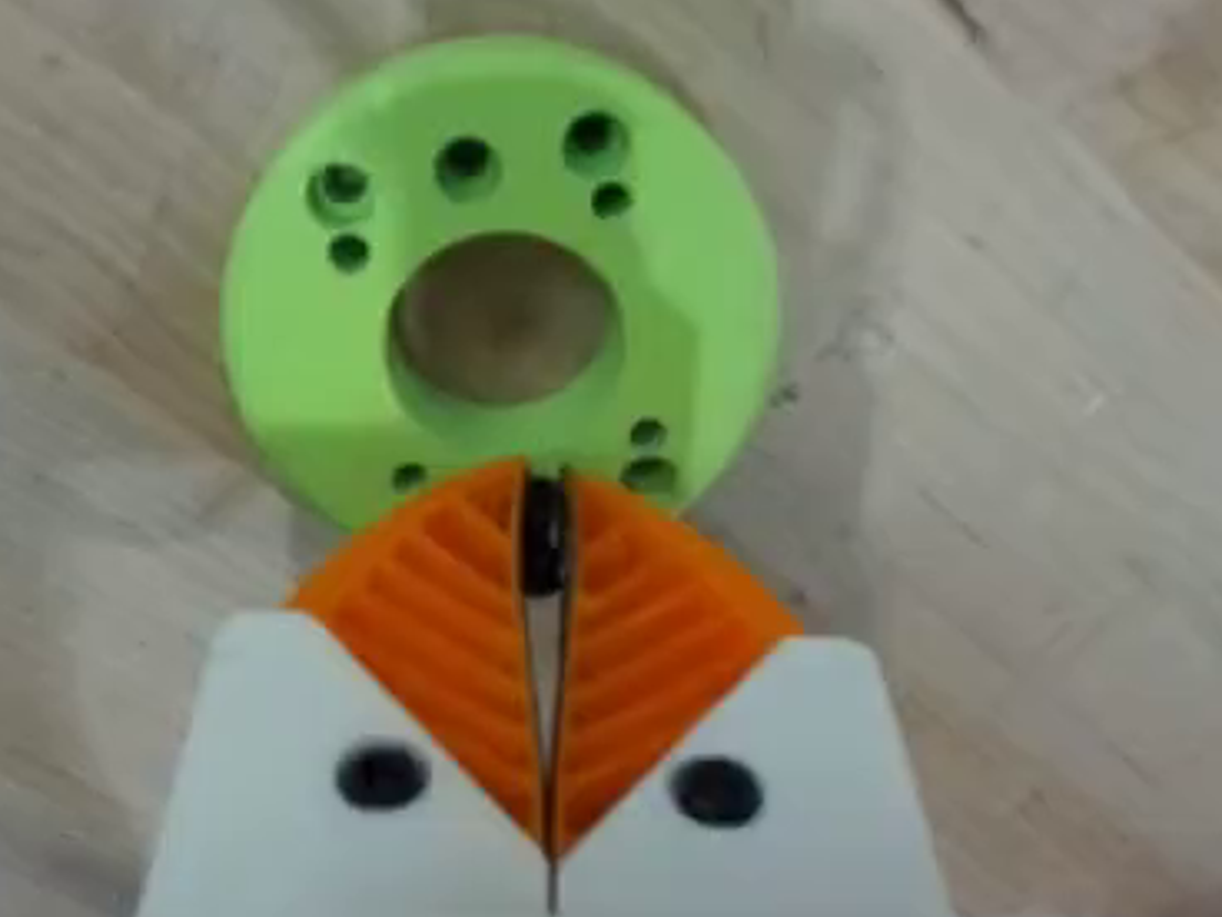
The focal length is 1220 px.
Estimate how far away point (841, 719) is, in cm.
13.8
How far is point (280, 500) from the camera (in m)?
0.223
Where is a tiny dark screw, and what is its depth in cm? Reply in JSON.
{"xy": [715, 782], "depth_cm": 13.2}
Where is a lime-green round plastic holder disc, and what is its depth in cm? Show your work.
Pixel: (366, 433)
Edges: (223, 294), (774, 260)
Size in the image = √((774 - 223)² + (294 - 260)²) = 552 px
True size ≈ 8.4 cm
Distance from the camera = focal length × true size / size in the image = 1220 × 8.4 / 552 = 18.6 cm
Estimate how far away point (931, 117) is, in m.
0.197
